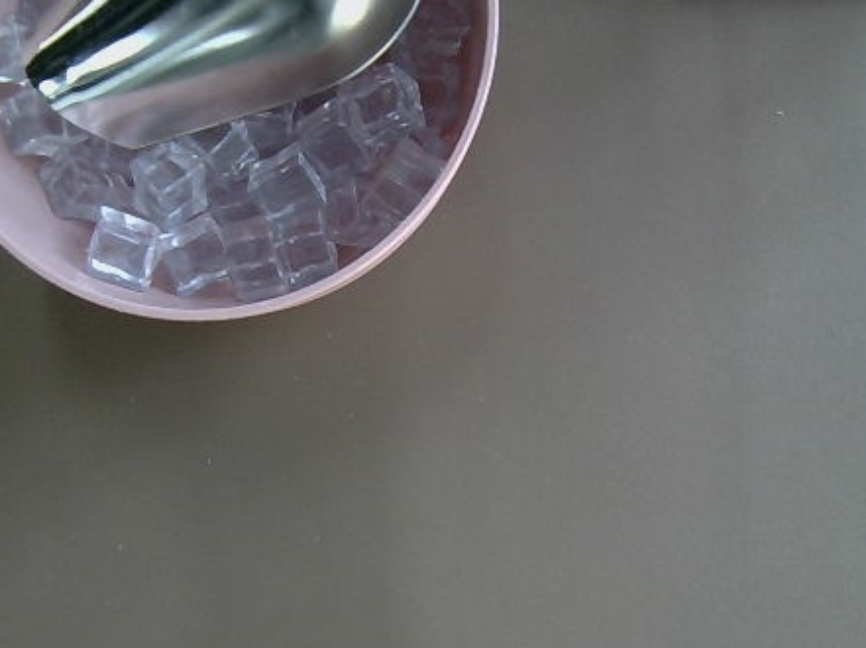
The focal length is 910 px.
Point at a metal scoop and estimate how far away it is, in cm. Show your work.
Position in the image: (165, 44)
Opposite edges: (30, 49), (383, 49)
Apparent size = 383 − 30 = 353 px
Real size ≈ 13.3 cm
Distance = focal length × real size / apparent size = 910 × 13.3 / 353 = 34.3 cm
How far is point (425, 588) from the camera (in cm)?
39.9
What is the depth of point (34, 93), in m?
0.346
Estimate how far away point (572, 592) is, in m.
0.397
